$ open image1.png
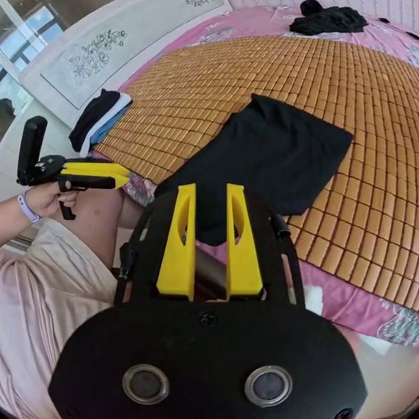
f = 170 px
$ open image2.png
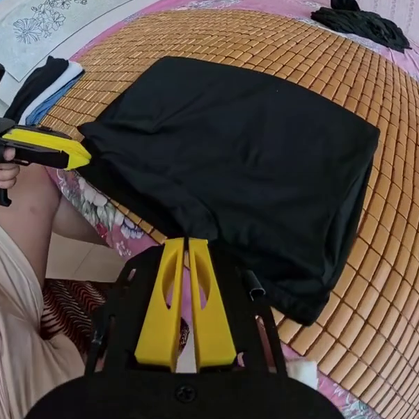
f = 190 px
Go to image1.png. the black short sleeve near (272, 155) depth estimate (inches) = 11.0
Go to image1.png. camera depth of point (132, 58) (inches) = 28.6
